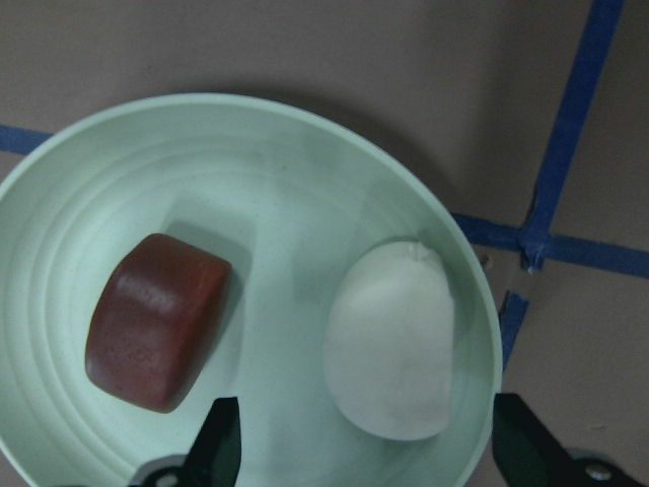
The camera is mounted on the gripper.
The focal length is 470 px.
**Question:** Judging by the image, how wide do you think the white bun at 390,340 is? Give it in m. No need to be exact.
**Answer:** Somewhere near 0.04 m.

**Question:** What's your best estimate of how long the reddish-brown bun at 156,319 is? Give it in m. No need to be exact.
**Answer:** I'd put the reddish-brown bun at 156,319 at 0.06 m.

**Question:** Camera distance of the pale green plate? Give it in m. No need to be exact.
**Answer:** Depth: 0.17 m.

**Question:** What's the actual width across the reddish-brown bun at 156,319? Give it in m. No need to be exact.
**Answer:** About 0.04 m, judging by the image.

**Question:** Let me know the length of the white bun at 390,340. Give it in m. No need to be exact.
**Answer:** Roughly 0.07 m at its longest.

